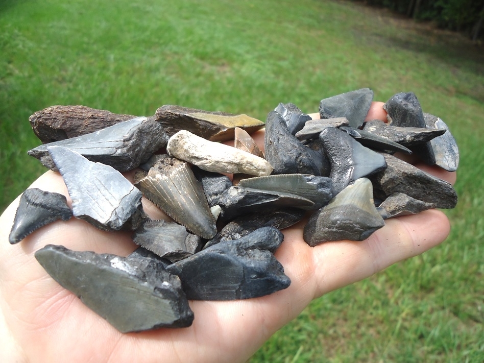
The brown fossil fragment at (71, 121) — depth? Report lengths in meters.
0.218
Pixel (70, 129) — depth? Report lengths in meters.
0.218
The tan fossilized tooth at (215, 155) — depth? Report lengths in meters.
0.208
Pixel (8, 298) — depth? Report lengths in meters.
0.179
